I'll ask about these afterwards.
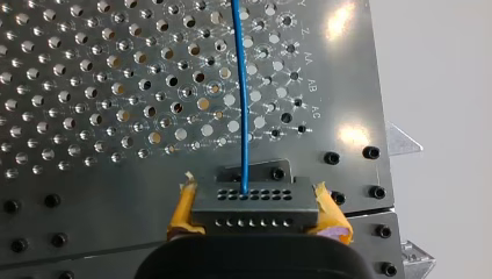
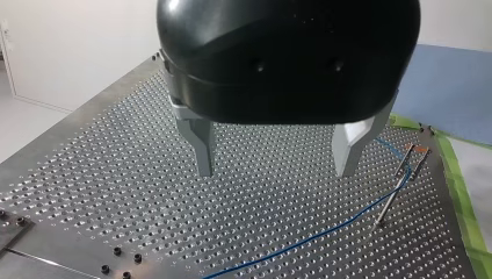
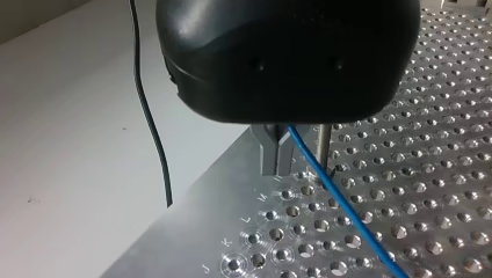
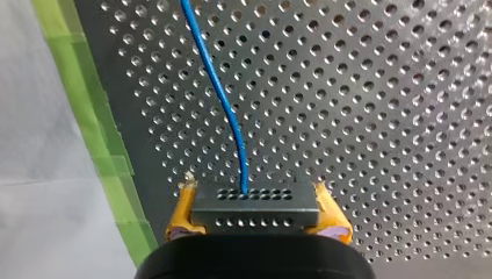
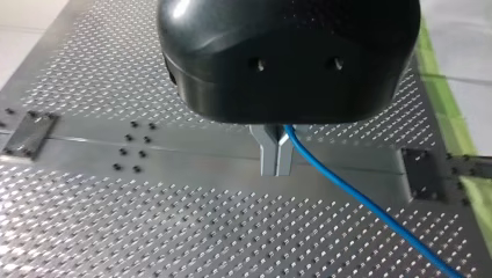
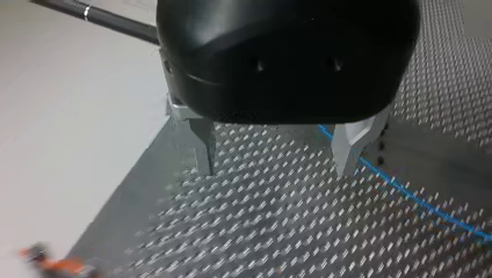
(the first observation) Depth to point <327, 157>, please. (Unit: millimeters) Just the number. 260
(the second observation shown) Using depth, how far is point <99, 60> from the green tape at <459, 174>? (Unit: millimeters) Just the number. 1509
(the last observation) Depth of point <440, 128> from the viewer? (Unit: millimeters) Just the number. 553
